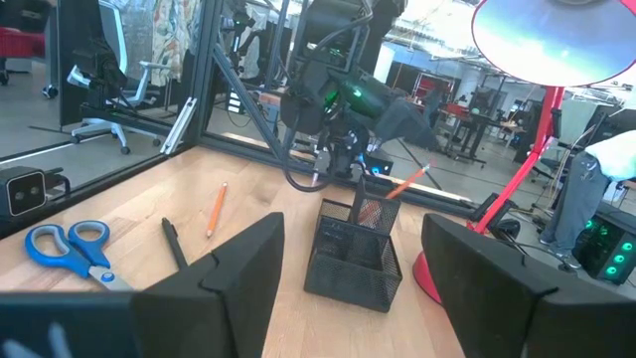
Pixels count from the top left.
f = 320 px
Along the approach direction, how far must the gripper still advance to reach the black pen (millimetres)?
279 millimetres
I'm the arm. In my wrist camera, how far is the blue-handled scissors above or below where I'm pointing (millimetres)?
144 millimetres down
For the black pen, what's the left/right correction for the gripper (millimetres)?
207 millimetres left
